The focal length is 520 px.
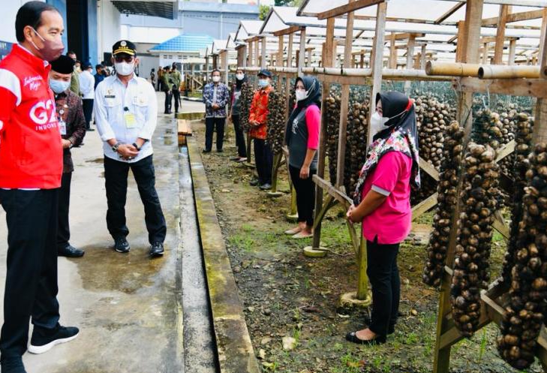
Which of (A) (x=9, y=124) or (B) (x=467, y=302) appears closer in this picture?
(B) (x=467, y=302)

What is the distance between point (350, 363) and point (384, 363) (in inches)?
9.8

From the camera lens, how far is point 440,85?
20.2 ft

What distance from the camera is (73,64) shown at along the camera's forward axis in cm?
456

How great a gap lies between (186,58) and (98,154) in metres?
26.7

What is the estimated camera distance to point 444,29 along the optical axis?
891 cm

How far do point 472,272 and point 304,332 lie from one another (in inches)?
76.1

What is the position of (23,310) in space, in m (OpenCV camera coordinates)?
(-1.54, 0.76, 3.27)

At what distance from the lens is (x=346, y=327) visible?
429cm

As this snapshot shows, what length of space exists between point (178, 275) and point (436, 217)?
115 inches

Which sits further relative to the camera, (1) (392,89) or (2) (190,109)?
(2) (190,109)

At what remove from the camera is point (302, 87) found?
603cm

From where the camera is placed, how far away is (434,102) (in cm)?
554

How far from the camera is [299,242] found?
20.9 feet

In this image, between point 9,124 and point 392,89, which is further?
point 392,89

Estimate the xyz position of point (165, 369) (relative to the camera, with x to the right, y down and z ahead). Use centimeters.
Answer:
(-73, 123, 354)

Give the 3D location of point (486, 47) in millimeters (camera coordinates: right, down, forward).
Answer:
(4472, -2912, 10907)

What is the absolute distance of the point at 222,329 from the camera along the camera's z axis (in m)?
4.05

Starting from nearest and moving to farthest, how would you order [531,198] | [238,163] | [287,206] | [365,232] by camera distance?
[531,198] < [365,232] < [287,206] < [238,163]

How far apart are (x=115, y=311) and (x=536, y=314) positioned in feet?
10.6

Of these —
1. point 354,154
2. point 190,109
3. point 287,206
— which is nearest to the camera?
point 354,154

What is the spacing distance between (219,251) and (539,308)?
13.1 feet

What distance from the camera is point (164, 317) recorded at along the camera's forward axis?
13.9 feet
